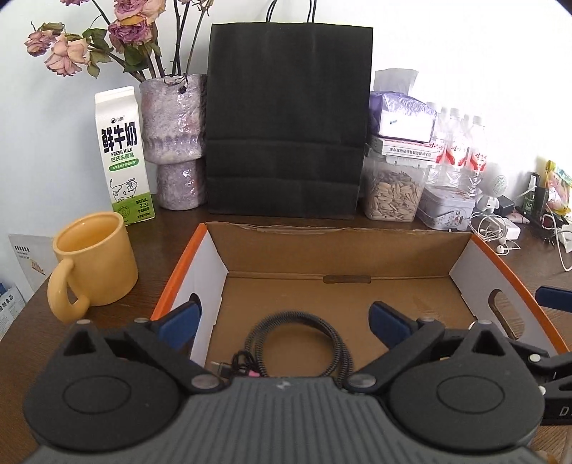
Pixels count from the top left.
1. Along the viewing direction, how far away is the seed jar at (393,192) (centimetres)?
42 centimeters
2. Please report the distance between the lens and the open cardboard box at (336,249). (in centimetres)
29 centimeters
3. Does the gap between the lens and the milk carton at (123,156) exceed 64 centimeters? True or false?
False
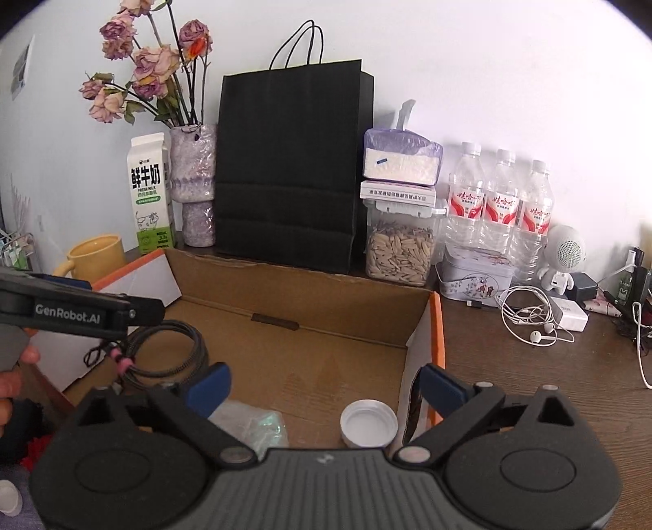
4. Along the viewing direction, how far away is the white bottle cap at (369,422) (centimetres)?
20 centimeters
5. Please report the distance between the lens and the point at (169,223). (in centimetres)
52 centimeters
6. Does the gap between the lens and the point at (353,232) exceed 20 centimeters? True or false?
True
